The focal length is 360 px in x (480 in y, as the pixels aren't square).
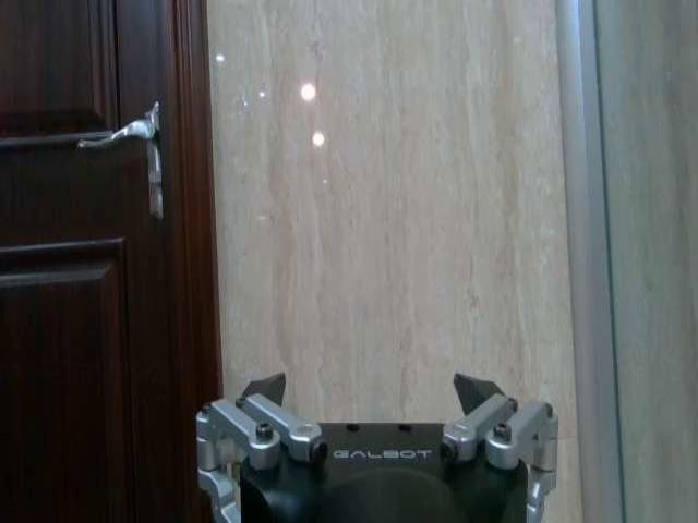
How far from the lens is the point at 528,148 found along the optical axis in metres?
0.527

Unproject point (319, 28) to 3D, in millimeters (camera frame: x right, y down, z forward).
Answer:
(-51, -262, 515)

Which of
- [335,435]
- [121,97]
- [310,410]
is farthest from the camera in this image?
[121,97]

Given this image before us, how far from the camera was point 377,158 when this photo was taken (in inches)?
20.31

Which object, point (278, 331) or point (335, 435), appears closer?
point (335, 435)

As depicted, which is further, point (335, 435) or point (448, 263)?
point (448, 263)

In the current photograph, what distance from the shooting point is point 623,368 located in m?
0.491

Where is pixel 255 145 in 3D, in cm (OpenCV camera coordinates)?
(-14.2, -13.1, 50.8)

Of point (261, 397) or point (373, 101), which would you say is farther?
point (373, 101)

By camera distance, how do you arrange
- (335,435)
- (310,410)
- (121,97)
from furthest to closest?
(121,97) > (310,410) > (335,435)

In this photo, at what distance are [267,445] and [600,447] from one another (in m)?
0.536

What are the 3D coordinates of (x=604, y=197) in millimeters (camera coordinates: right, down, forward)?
(354, -72, 492)

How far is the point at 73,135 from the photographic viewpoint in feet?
1.952

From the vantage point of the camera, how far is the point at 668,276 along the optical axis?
53.0 centimetres

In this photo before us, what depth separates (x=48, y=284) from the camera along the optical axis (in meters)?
0.591

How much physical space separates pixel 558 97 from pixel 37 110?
855 millimetres

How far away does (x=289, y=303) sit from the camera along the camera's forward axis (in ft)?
1.658

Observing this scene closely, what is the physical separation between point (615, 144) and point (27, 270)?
0.939m

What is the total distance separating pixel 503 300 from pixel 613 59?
296mm

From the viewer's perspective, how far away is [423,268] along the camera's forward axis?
516 millimetres

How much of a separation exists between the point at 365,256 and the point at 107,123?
48.2 cm

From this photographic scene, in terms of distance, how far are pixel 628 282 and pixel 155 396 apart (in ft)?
2.475

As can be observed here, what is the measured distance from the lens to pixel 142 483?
59.1 cm
